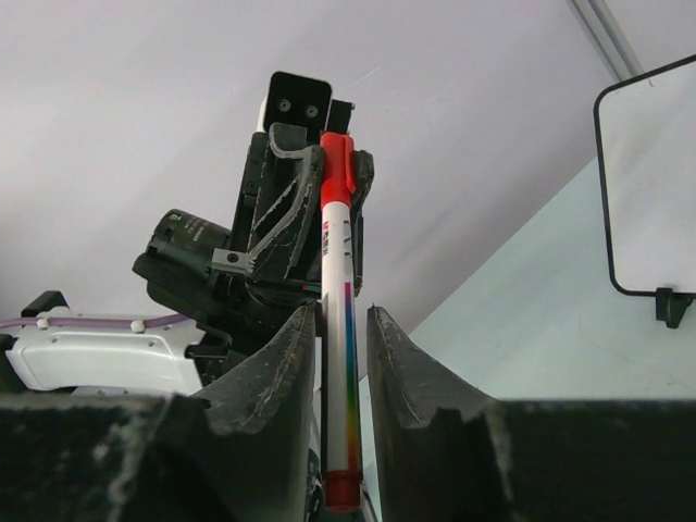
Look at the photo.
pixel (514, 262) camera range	70.0 centimetres
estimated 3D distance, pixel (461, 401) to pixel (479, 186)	75.7 centimetres
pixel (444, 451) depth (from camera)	4.1 centimetres
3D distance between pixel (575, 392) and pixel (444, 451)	48.7 centimetres
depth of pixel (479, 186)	78.8 centimetres
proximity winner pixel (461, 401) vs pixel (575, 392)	Pixel (461, 401)
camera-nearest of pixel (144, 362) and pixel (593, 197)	Pixel (144, 362)
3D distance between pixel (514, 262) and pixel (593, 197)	14.4 centimetres
